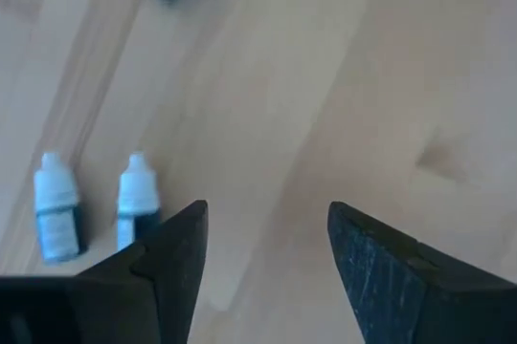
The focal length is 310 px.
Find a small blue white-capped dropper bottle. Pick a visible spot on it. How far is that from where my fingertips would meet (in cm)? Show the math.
Where the fingertips would meet: at (269, 224), depth ~ 10.9 cm
Small blue white-capped dropper bottle: at (139, 197), depth ~ 13.0 cm
Forward = object depth - fingertip depth = 13.0 - 10.9 = 2.1 cm
Right of the fingertips ~ -5.3 cm
Down from the fingertips ~ -0.8 cm
Total distance = sqrt(forward**2 + right**2 + down**2) = sqrt(2.1**2 + (-5.3)**2 + (-0.8)**2) = 5.8 cm
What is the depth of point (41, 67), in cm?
15.0
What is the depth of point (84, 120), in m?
0.148
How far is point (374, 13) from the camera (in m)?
0.130
